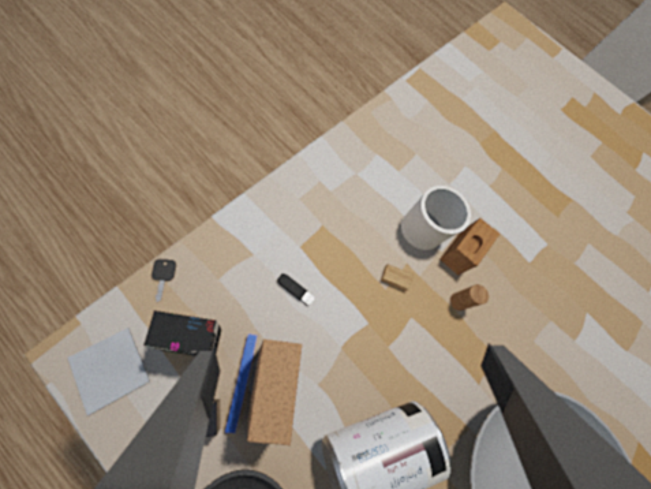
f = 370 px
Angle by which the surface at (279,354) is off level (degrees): 0 degrees
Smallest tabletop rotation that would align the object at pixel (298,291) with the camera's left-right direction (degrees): 36 degrees
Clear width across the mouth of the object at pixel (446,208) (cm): 6 centimetres
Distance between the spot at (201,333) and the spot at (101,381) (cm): 14 centimetres
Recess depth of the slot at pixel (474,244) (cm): 1 centimetre
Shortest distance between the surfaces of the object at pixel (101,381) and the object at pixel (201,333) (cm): 2 centimetres
